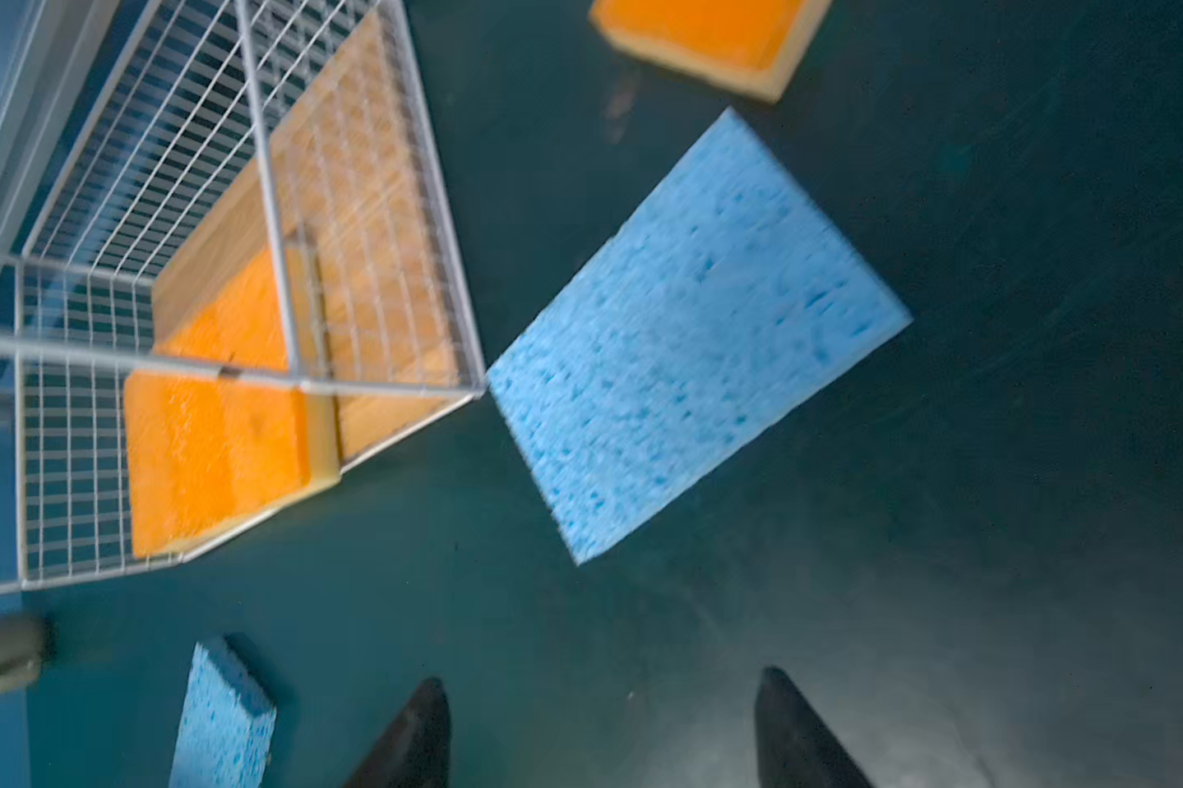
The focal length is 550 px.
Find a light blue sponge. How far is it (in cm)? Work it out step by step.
Pixel: (726, 306)
Opposite edges: (530, 467), (821, 213)
Span in pixels = √((821 - 530)² + (467 - 213)²) = 386 px
Actual span ≈ 12.1 cm
Depth = focal length · actual span / span in pixels = 550 · 12.1 / 386 = 17.2 cm
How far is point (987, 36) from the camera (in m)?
0.145
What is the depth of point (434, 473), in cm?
25.2
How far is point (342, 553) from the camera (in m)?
0.289
